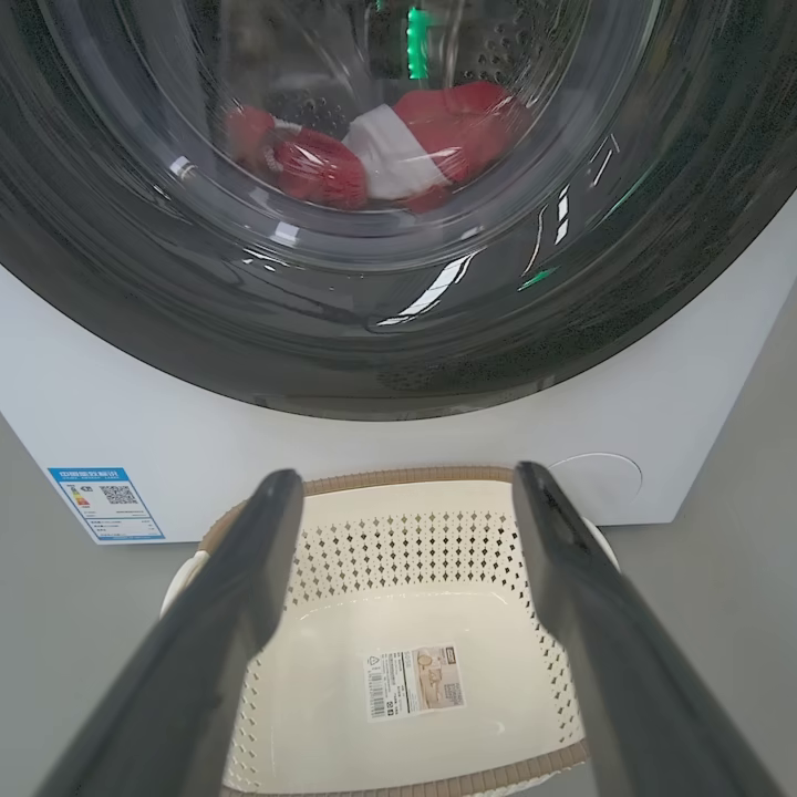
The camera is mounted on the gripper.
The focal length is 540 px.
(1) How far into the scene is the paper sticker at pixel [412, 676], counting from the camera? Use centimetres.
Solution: around 44.6 centimetres
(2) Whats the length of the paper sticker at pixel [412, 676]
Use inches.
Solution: around 3.0 inches
